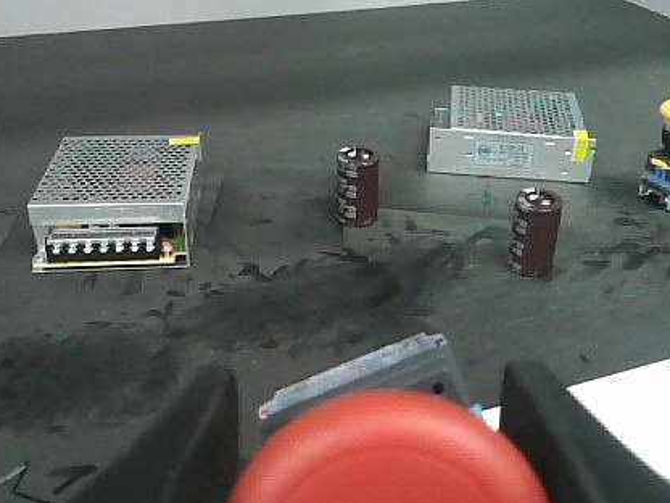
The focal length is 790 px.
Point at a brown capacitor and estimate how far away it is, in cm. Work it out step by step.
Pixel: (540, 207)
Edge pixels: (530, 274), (540, 189)
Span in pixels = √((540 - 530)² + (274 - 189)²) = 86 px
True span ≈ 5.5 cm
Distance from the camera = focal length · true span / span in pixels = 790 · 5.5 / 86 = 50.5 cm
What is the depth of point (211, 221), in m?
0.564
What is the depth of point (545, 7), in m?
1.085
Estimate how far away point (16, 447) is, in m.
0.378
